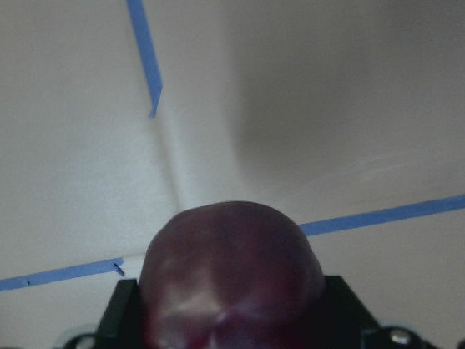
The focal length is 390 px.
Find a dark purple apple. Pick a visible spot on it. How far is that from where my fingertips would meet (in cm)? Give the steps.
Where the fingertips would meet: pixel (229, 296), depth: about 16.0 cm
Dark purple apple: pixel (232, 278), depth: about 12.0 cm
Ahead = object depth - fingertip depth = 12.0 - 16.0 = -4.0 cm
Right of the fingertips: about -0.2 cm
Down from the fingertips: about -2.0 cm
Straight-line distance = sqrt(ahead^2 + right^2 + down^2) = sqrt((-4.0)^2 + (-0.2)^2 + (-2.0)^2) = 4.5 cm
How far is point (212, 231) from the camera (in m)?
0.137
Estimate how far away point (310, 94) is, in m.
0.257
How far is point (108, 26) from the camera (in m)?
0.257
